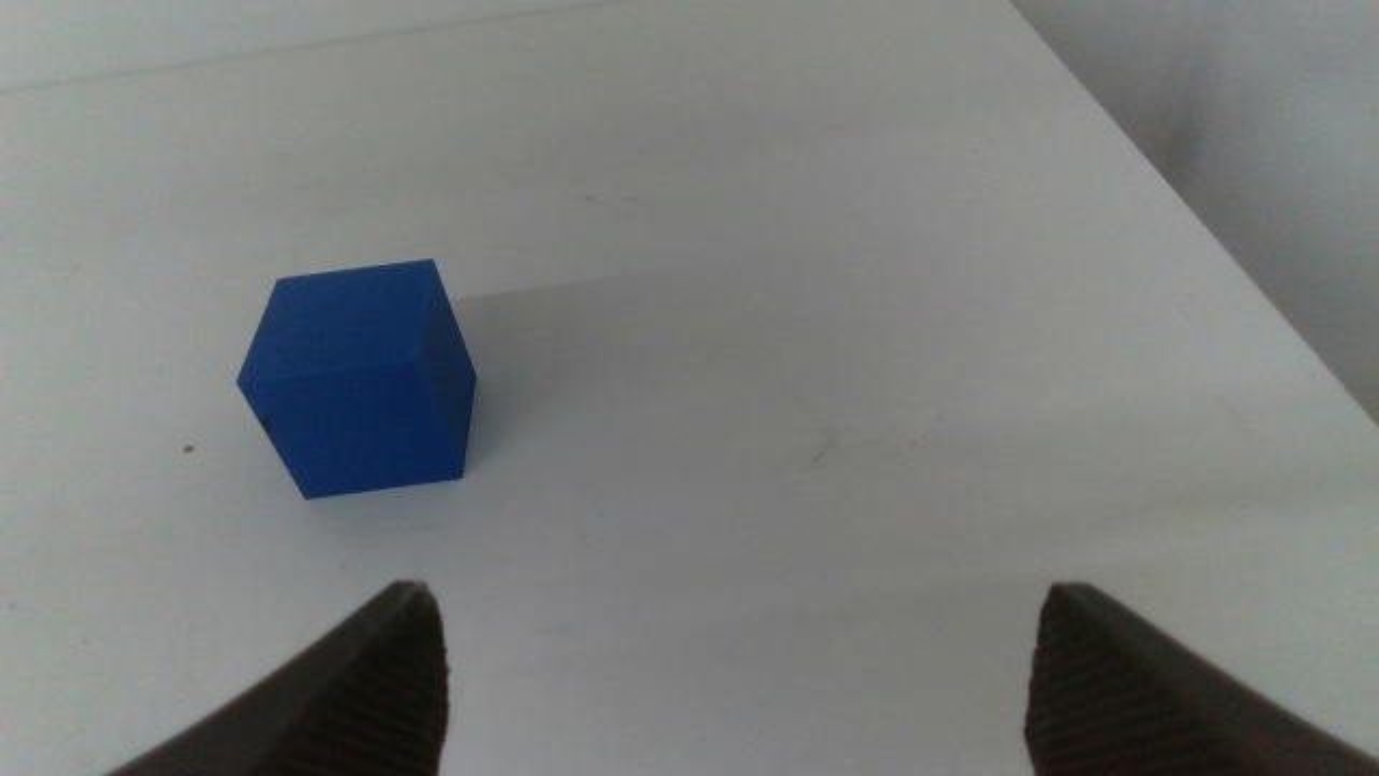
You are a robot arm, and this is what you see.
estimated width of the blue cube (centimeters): 8
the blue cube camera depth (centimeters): 28
